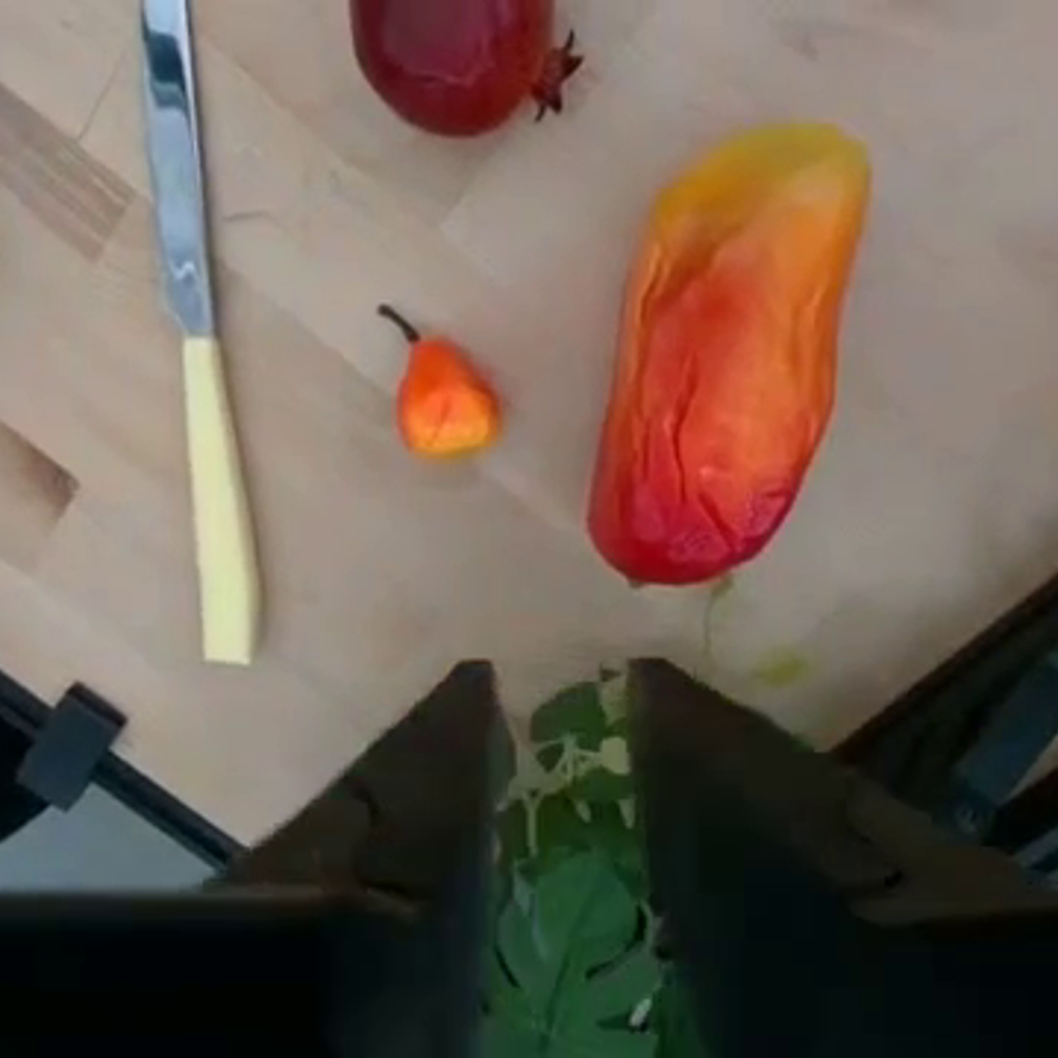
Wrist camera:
From the camera's view, the space between the long red-orange oval toy fruit at pixel x=718, y=409 and the cream-handled knife at pixel x=221, y=515 lies on which side of the long red-orange oval toy fruit at pixel x=718, y=409, left or right? -> Left
After rotating the photo 90 degrees counterclockwise, is the cream-handled knife at pixel x=221, y=515 higher or lower than the dark red pomegranate at pixel x=456, y=57? -> Lower
Which sits closer to the frame's right border: the dark red pomegranate at pixel x=456, y=57 or the long red-orange oval toy fruit at pixel x=718, y=409? -> The long red-orange oval toy fruit
